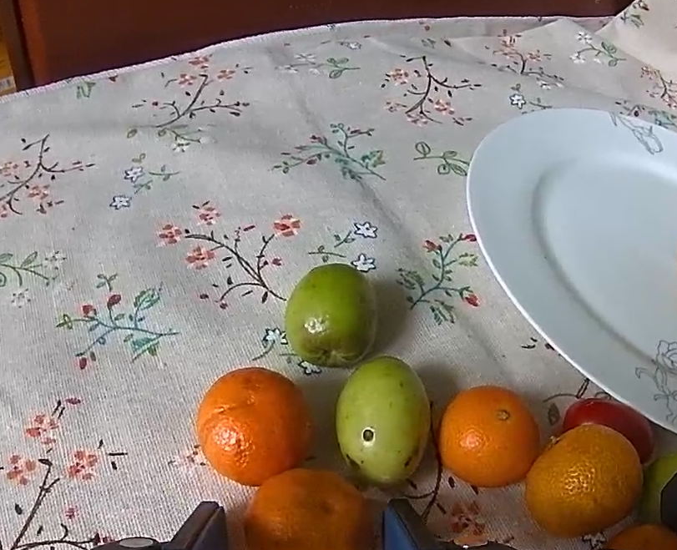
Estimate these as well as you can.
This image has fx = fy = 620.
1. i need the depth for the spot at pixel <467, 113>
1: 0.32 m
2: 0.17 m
1
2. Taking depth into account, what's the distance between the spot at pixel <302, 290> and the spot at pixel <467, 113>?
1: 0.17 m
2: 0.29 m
1
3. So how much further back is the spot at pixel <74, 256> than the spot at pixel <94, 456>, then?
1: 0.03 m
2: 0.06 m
2
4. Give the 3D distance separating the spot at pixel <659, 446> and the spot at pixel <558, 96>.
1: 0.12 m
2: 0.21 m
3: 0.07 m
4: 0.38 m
2
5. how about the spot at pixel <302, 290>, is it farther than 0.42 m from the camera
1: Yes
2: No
2
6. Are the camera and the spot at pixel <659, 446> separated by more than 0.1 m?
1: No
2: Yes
2
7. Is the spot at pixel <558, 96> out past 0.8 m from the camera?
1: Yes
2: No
2
